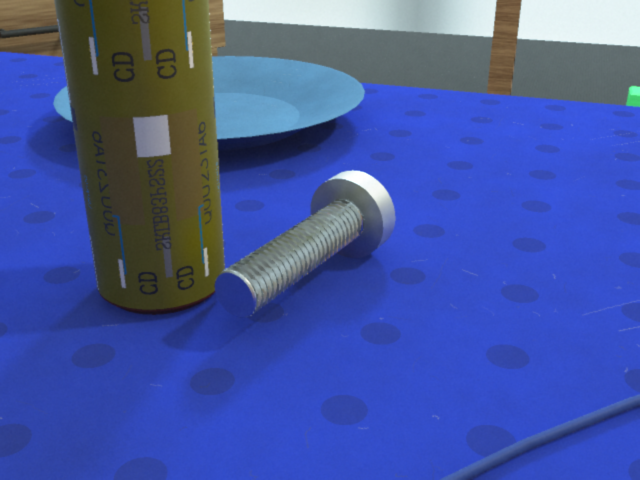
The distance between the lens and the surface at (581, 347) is 28.0 centimetres.
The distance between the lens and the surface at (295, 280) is 29.4 centimetres.
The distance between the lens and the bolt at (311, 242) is 30.3 centimetres.
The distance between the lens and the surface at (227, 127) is 50.2 centimetres.
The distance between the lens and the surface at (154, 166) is 26.8 centimetres.
